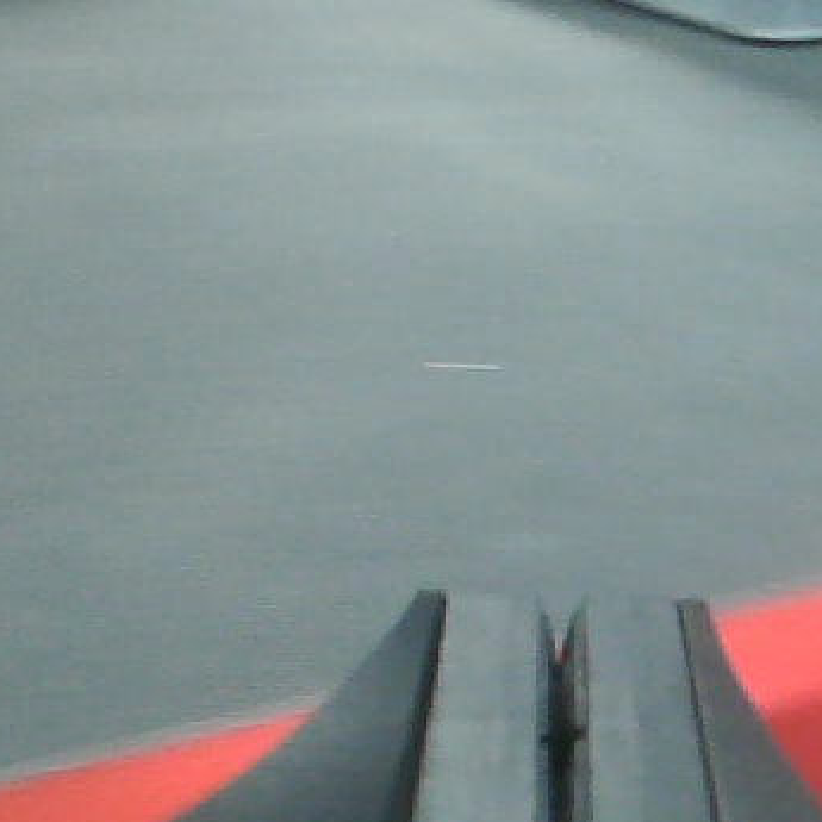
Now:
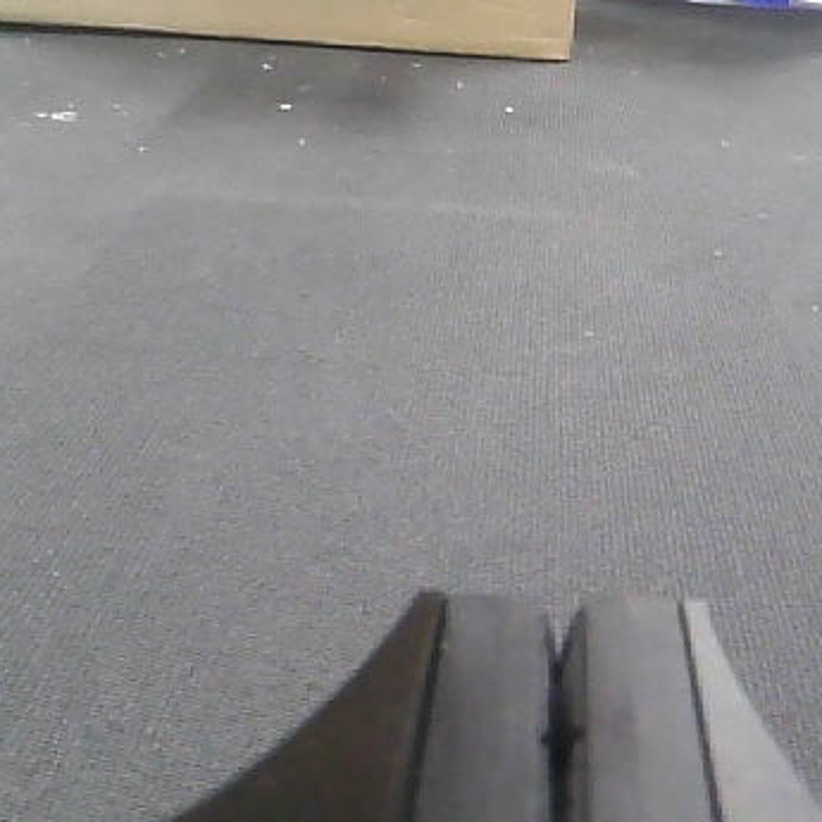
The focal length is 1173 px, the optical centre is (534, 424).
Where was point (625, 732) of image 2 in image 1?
moved
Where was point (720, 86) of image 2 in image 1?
[15, 11]
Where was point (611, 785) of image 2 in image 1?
moved
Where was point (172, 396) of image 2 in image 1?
out of view
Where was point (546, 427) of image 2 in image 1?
out of view
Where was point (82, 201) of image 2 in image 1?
out of view
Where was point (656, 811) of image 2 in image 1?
moved
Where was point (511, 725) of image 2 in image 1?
moved
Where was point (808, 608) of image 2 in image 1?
out of view
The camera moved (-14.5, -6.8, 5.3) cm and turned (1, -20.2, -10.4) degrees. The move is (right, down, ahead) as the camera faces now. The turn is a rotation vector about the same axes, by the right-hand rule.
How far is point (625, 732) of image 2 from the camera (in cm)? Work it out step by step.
Same point in image 1: it moved, so can't triangulate
Depth: about 9.2 cm
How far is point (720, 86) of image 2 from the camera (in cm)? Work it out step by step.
Same point in image 1: (15, 11)
Lens distortion: small
With the camera's turn undone = (15, 11) rotated by (-1, 20.2, 10.4) degrees = (531, 19)
Parallax in x = 531 - 720 = -189 px
Pixels from centre = 531 - 534 = -3 px
Depth = (focal length * move right - pixels from centre * move ahead) / parallax = (1173 * (-14.5) - (-3) * 5.3) / (-189) = (-17008.5 - (-15.9)) / (-189) = -16992.6 / (-189) = 89.9 cm
